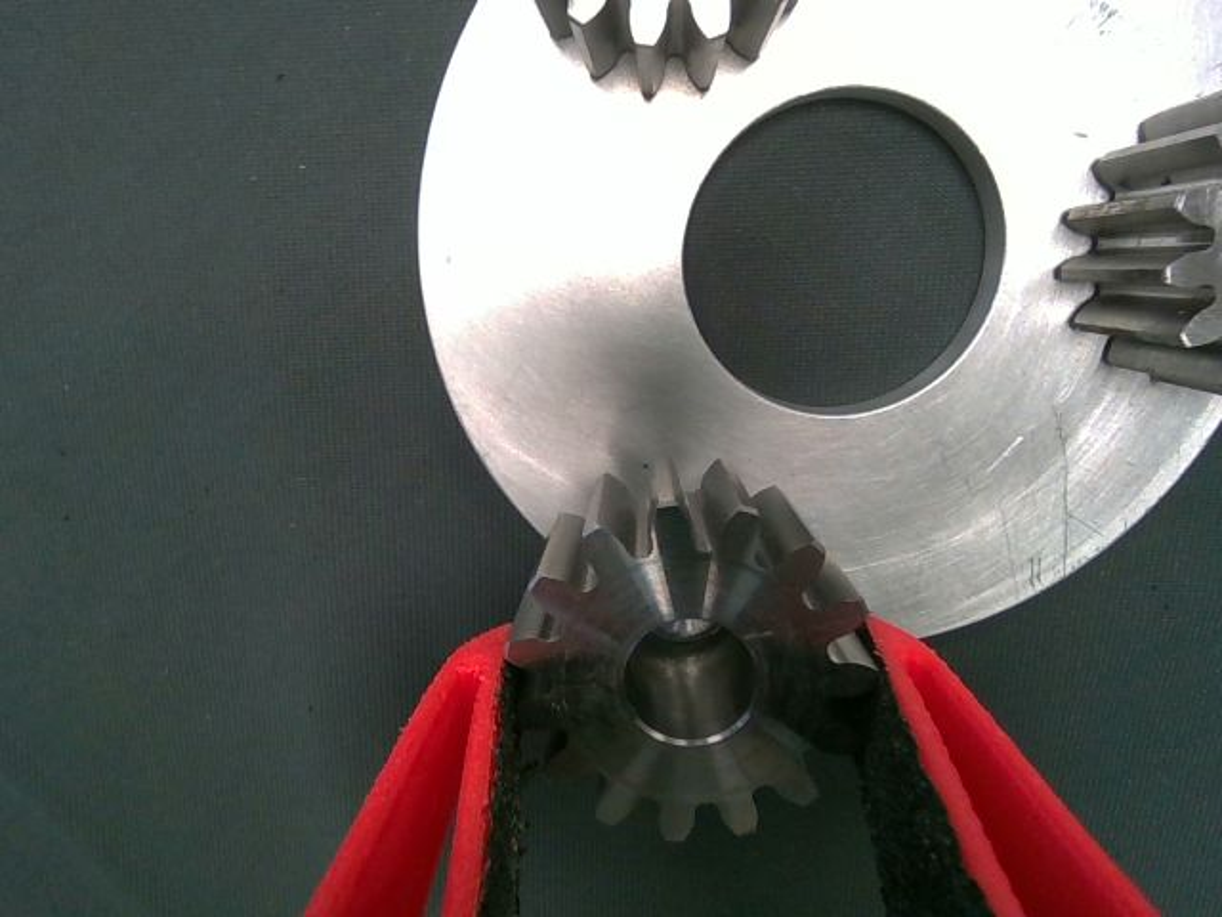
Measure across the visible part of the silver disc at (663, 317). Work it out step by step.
Actual size ≈ 10.4 cm
Edges: (428, 317), (1068, 317)
Size in the image = 1068 − 428 = 640 px
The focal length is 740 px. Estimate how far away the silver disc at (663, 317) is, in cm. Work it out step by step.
Depth = focal length × actual size ÷ size in the image = 740 × 10.4 ÷ 640 = 12.0 cm
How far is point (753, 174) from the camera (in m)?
0.120
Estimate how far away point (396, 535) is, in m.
0.140
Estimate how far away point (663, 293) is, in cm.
12.0
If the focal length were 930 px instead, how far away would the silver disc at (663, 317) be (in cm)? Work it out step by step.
Depth = focal length × actual size ÷ size in the image = 930 × 10.4 ÷ 640 = 15.1 cm
